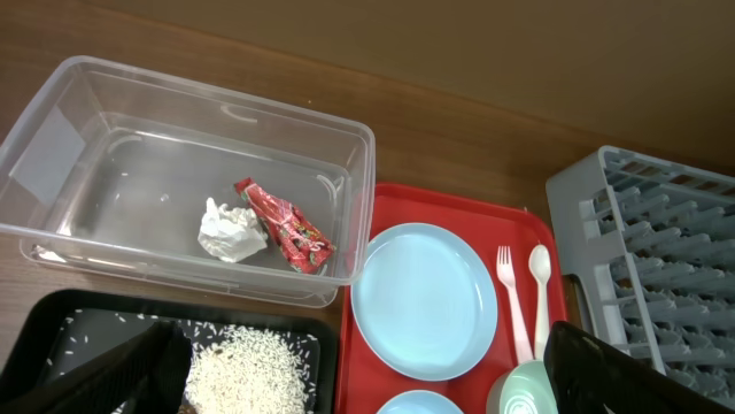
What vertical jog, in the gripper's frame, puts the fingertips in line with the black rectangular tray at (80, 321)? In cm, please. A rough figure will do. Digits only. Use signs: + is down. +18
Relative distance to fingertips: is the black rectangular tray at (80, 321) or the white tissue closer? white tissue
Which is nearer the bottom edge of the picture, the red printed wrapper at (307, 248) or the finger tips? the finger tips
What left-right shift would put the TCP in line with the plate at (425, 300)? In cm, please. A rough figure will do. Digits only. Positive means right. +7
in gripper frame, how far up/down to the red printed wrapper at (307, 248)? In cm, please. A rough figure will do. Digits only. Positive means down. +16
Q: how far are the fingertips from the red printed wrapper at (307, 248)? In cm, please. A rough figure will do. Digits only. 35
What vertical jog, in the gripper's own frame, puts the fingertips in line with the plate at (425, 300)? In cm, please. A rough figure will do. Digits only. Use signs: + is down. +23
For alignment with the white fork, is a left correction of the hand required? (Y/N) N
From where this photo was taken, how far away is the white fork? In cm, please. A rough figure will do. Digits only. 50
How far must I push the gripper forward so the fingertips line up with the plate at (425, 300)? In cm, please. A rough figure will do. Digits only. 29
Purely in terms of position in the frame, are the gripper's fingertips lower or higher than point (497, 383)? higher
